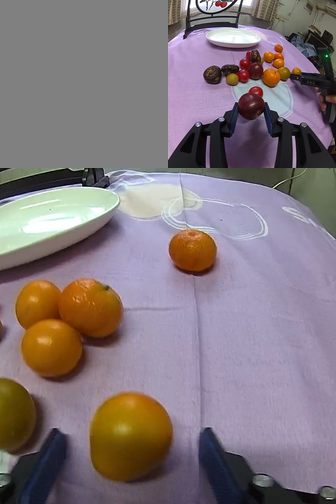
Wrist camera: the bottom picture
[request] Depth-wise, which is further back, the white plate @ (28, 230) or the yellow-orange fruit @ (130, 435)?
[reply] the white plate
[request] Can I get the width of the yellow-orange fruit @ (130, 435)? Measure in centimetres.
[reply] 3.6 cm
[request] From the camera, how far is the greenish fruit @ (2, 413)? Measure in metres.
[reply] 0.102 m
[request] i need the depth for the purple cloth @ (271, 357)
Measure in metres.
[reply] 0.145 m
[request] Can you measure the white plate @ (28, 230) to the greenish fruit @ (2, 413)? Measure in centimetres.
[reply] 30.0 cm
